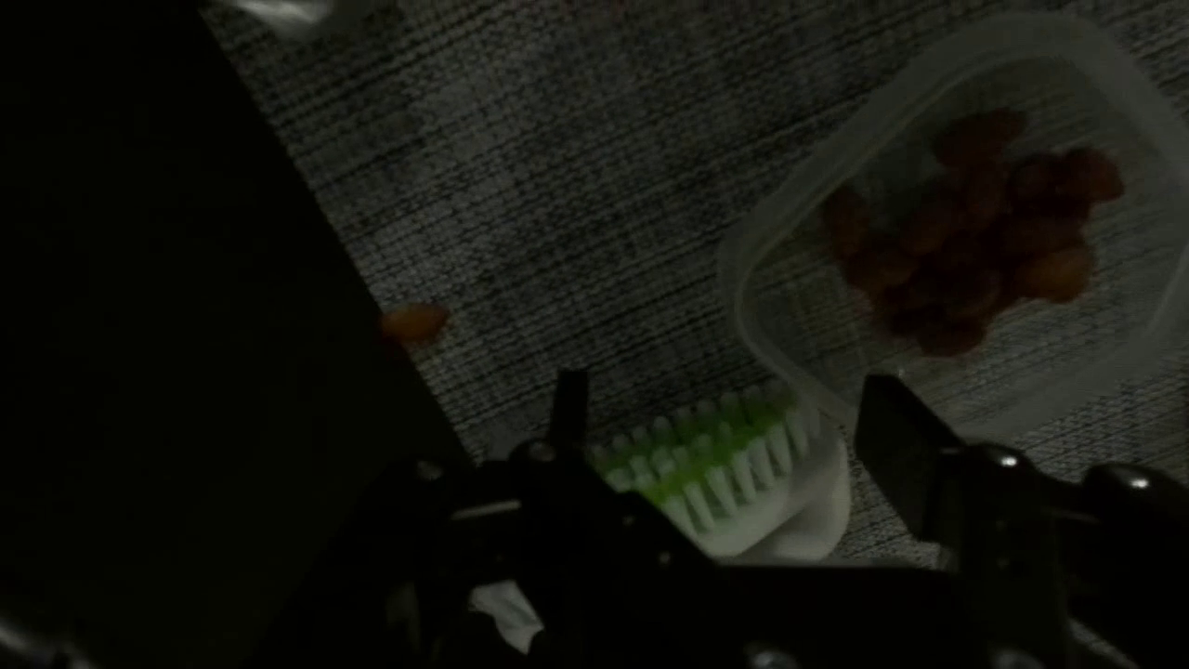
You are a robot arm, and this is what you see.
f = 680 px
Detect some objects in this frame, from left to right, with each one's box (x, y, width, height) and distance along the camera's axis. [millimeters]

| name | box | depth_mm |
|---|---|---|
| brown raisin | [380, 304, 69, 40] | 184 |
| green and white brush | [589, 382, 220, 175] | 175 |
| clear plastic container | [720, 14, 469, 428] | 186 |
| brown raisin | [822, 185, 48, 74] | 174 |
| brown raisin | [845, 246, 73, 49] | 177 |
| brown raisin | [899, 197, 62, 59] | 171 |
| brown raisin | [918, 321, 68, 36] | 183 |
| brown raisin | [934, 108, 92, 63] | 166 |
| brown raisin | [963, 164, 46, 68] | 168 |
| brown raisin | [998, 216, 83, 42] | 170 |
| brown raisin | [1009, 153, 51, 51] | 169 |
| brown raisin | [1013, 244, 81, 59] | 169 |
| brown raisin | [1055, 148, 70, 55] | 167 |

